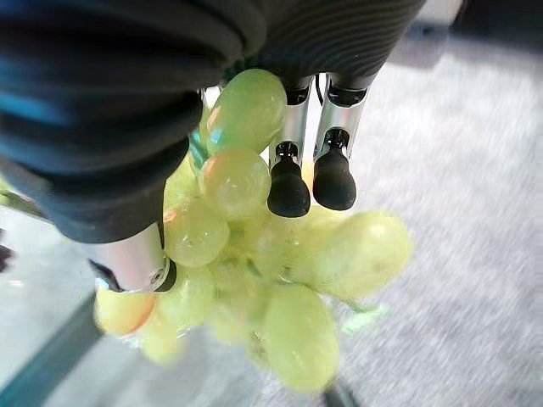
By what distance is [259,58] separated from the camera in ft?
0.312

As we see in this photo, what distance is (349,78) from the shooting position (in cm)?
10.3

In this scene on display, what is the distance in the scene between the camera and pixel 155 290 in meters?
0.106

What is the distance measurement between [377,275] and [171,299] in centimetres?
9.6

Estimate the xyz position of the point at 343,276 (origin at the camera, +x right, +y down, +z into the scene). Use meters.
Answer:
(0.039, 0.027, 0.125)

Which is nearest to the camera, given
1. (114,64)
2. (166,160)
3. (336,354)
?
(114,64)

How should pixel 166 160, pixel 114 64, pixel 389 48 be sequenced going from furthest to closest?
pixel 389 48 → pixel 166 160 → pixel 114 64

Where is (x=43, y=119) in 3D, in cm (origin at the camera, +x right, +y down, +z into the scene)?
(-3.6, -1.7, 4.4)

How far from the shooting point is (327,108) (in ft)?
0.406

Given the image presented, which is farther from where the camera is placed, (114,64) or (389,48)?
(389,48)

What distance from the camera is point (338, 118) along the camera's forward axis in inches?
4.93

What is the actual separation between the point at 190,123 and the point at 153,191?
0.020 metres

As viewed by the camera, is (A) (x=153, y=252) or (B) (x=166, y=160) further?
(A) (x=153, y=252)

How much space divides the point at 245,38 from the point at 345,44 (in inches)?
1.43

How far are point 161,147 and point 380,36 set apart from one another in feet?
0.242

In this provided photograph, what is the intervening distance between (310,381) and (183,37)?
0.436 ft

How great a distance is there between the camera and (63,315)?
1.440ft

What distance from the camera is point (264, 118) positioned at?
108 mm

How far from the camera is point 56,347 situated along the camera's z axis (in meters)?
0.415

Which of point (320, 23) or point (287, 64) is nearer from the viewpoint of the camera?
point (320, 23)

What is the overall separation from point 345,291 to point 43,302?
53.5cm

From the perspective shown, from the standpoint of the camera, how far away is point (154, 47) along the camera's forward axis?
0.047 m

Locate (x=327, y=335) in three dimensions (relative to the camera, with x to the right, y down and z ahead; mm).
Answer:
(33, 55, 126)
